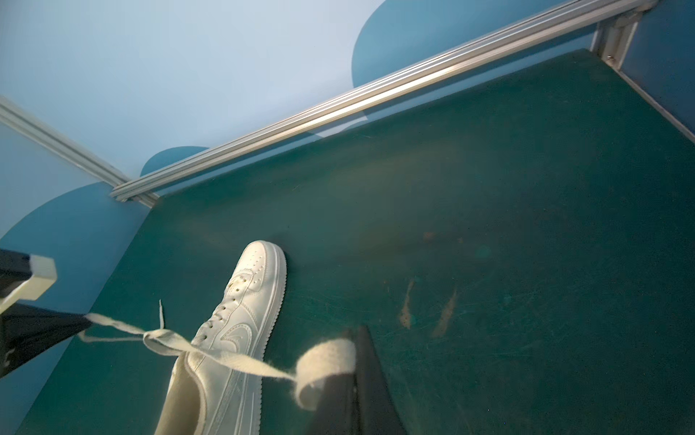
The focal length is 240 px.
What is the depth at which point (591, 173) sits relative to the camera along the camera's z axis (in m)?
0.296

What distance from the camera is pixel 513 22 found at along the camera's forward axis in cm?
39.2

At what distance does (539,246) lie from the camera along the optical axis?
277mm

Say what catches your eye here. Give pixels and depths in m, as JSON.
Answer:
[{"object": "tongue", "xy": [206, 335], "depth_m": 0.287}]

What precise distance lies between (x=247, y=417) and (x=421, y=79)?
51.6cm

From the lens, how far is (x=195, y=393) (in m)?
0.257

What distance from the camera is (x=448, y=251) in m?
0.317

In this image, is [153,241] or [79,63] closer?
[79,63]

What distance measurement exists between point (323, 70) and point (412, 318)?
433 millimetres

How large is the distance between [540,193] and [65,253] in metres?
1.029

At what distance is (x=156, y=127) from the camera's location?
2.013 feet

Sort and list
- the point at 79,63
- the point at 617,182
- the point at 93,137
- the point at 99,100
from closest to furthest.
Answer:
1. the point at 617,182
2. the point at 79,63
3. the point at 99,100
4. the point at 93,137

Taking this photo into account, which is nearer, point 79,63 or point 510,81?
point 510,81

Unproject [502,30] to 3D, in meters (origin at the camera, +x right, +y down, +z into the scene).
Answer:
(0.236, -0.241, 0.373)

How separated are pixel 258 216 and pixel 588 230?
52.5 cm

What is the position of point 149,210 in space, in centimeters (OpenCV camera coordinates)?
(-66.9, 3.7, 81.5)

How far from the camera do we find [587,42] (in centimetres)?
40.1

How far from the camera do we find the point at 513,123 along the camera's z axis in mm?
383
